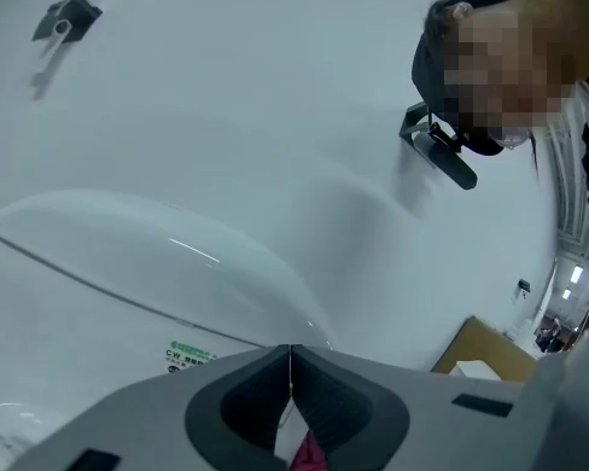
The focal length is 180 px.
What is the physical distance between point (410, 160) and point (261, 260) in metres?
0.484

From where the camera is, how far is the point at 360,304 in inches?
19.44

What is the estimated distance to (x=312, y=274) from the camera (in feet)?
1.450

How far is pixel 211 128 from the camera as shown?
338 millimetres

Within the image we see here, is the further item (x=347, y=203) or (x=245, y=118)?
(x=347, y=203)

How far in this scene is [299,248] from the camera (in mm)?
423

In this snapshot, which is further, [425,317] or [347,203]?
[425,317]

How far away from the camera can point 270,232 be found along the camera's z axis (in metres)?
0.402

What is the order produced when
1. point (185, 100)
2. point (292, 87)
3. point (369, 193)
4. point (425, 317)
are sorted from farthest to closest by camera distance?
1. point (425, 317)
2. point (369, 193)
3. point (292, 87)
4. point (185, 100)

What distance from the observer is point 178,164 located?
0.334m

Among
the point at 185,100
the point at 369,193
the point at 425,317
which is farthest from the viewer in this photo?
the point at 425,317

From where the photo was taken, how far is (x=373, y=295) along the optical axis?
499 millimetres

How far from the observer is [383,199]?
1.482 feet

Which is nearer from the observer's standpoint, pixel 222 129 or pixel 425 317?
pixel 222 129

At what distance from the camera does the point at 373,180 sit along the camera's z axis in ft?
1.432

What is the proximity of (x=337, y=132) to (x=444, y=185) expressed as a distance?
402 mm

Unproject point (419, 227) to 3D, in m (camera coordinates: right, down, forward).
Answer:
(0.377, -0.030, 0.496)

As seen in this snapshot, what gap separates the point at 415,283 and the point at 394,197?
30.2 cm

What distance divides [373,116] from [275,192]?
31.9 cm

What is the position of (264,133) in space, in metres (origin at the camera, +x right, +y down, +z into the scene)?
(-0.061, -0.218, 0.364)

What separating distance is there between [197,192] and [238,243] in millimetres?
139

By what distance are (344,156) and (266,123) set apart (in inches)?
7.45

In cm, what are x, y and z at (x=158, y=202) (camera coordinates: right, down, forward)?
(-28.8, -7.7, 33.6)
